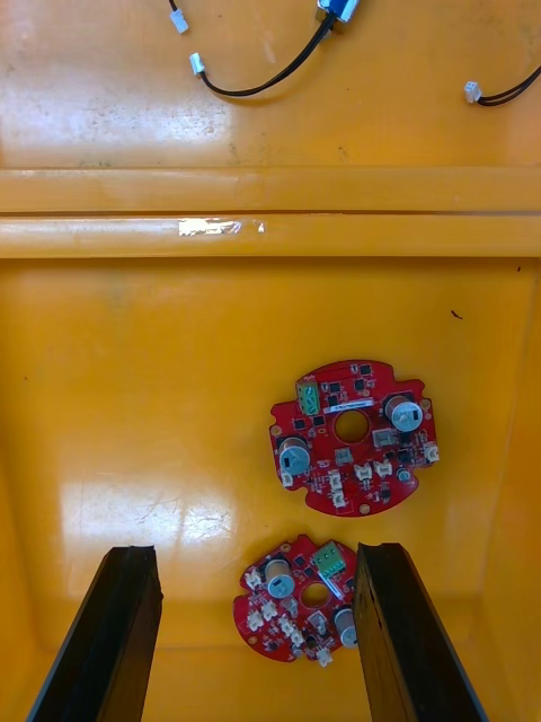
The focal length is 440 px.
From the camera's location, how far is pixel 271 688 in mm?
283

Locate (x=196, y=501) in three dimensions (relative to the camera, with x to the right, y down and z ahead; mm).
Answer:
(-39, 92, 270)

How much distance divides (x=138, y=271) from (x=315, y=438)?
13.2 centimetres

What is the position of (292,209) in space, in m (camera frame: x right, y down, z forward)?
(0.012, -0.051, 0.160)

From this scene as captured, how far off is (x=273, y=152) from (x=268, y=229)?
0.073 m

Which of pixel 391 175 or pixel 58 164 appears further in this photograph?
pixel 58 164

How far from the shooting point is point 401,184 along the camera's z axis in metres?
0.158

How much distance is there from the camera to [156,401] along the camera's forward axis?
0.823 ft

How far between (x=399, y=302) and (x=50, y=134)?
0.635 feet

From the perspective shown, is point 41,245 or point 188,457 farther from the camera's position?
point 188,457

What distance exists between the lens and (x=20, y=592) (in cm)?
28.3

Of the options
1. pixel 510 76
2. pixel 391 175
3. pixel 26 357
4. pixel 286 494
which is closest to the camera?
pixel 391 175

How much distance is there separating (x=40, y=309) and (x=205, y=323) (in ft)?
0.293

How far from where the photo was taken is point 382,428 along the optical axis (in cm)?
24.7

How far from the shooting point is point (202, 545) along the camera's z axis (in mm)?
280

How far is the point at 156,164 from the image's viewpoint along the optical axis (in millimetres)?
215

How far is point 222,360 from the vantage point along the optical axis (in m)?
0.244

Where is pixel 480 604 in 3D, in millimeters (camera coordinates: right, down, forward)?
(148, 170, 294)

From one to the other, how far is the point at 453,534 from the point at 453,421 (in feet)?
0.262

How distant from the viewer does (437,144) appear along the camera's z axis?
0.698 ft

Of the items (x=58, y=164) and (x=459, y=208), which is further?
(x=58, y=164)

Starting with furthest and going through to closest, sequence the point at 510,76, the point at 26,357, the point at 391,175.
1. the point at 26,357
2. the point at 510,76
3. the point at 391,175

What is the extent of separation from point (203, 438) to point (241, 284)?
9.2cm
